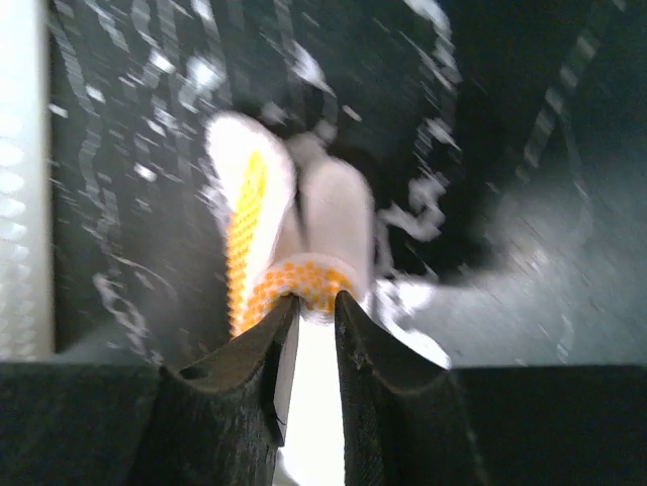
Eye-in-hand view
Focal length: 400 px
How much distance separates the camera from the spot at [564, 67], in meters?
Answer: 0.101
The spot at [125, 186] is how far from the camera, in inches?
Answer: 7.1
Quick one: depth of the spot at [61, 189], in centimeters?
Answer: 20.0
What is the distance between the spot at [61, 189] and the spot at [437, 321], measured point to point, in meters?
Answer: 0.192
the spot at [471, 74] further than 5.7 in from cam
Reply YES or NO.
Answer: NO
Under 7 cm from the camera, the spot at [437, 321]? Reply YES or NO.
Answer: NO
